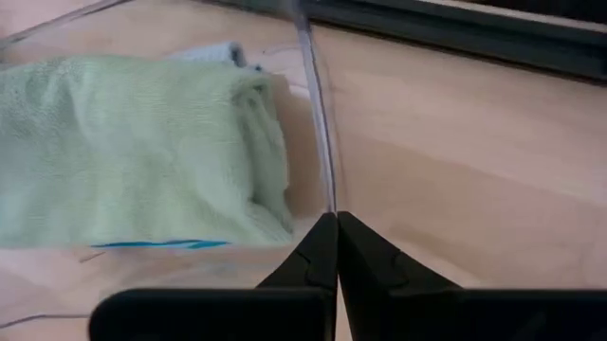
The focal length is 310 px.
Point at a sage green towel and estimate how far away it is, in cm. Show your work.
Location: (144, 159)
Opposite edges: (144, 59), (145, 240)
Size in pixels = sqrt((145 - 144)^2 + (240 - 59)^2) = 181 px
Real size ≈ 10.7 cm
Depth = focal length * real size / size in pixels = 310 * 10.7 / 181 = 18.3 cm
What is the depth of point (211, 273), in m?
0.225
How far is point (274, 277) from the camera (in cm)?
6.3
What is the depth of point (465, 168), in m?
0.180
